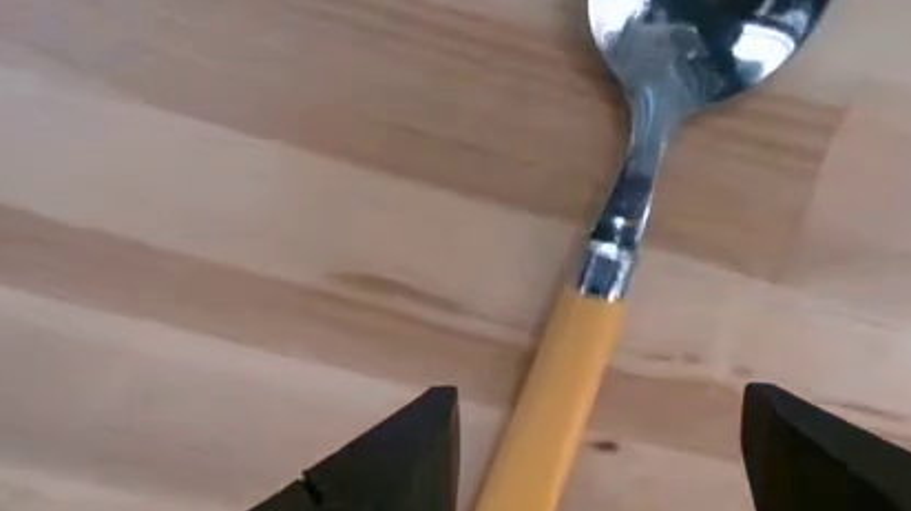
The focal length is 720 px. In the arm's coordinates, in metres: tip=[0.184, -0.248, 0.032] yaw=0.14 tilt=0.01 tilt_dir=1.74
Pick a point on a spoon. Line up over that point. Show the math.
Spoon: pixel (629, 244)
Spot straight below the gripper: (594, 312)
Gap right in the image ≈ 0.007 m
Gap up in the image ≈ 0.014 m
Image right, in the arm's axes = (cos(yaw), sin(yaw)) = (cos(0.14), sin(0.14)) = (0.990, 0.140)
Image up, in the arm's axes = (-sin(yaw), cos(yaw)) = (-0.140, 0.990)
Move = gap right × image right + gap up × image up = 0.007 × (0.990, 0.140) + 0.014 × (-0.140, 0.990) = (0.005, 0.015) m
New position = tip + move = (0.184, -0.248) + (0.005, 0.015) = (0.189, -0.233) m
Distance to move = √(0.005² + 0.015²) = 0.016 m
Lined up to begin with (within 0.02 m)? 0.016 < 0.02, so yes
